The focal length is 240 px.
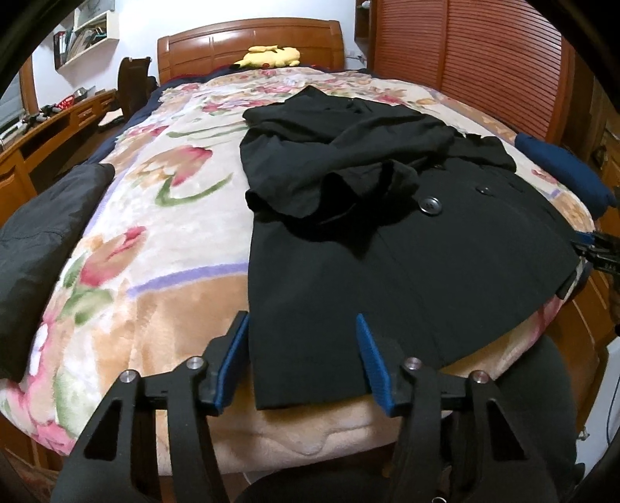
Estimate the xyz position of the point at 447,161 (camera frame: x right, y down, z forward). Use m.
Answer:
(0.197, -0.136, 0.266)

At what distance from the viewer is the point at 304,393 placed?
3.47 inches

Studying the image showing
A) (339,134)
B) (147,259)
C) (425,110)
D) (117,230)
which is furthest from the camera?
(425,110)

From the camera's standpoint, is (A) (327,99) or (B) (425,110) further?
(B) (425,110)

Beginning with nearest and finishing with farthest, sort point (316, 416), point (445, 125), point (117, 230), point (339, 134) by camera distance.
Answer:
1. point (316, 416)
2. point (117, 230)
3. point (339, 134)
4. point (445, 125)

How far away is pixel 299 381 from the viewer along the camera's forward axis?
9.1 centimetres

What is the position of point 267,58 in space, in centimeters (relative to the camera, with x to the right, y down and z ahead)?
(-22.5, -123.7, 106.0)

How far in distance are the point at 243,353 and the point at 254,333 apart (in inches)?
0.47

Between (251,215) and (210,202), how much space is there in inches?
2.02

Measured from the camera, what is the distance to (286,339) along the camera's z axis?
10.3 cm

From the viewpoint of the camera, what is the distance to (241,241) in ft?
0.55

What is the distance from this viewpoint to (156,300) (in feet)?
0.41

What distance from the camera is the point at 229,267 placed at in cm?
14.6

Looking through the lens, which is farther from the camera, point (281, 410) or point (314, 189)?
point (314, 189)

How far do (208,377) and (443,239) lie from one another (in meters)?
0.16

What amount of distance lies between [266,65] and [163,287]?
5.046 ft

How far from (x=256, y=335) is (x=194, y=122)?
510 mm

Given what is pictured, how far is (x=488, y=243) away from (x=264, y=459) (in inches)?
7.75

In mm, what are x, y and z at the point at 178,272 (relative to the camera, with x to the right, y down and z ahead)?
(-85, 8, 145)

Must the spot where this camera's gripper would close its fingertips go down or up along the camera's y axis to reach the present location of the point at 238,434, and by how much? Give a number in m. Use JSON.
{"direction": "down", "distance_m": 0.042}

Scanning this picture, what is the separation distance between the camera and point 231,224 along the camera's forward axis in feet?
0.60

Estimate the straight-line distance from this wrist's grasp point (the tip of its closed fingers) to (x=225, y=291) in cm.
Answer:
4.8

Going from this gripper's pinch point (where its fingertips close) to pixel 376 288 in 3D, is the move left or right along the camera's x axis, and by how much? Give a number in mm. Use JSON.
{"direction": "right", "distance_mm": 39}

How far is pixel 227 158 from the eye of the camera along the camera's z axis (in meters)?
0.28

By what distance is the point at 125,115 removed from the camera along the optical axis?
27.83 inches

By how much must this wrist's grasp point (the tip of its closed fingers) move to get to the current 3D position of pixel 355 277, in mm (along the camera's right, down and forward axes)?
(29, -25, 0)
